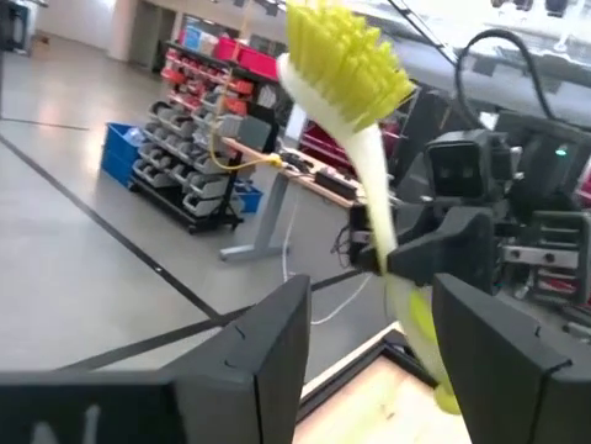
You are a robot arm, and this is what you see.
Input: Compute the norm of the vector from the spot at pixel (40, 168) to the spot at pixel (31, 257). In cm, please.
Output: 142.9
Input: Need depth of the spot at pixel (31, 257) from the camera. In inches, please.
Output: 86.5
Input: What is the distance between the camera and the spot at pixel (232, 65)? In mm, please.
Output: 2658
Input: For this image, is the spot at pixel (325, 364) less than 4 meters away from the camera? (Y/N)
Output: Y
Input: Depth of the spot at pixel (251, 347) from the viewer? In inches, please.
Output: 2.7
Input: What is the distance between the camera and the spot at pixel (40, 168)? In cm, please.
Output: 332.9
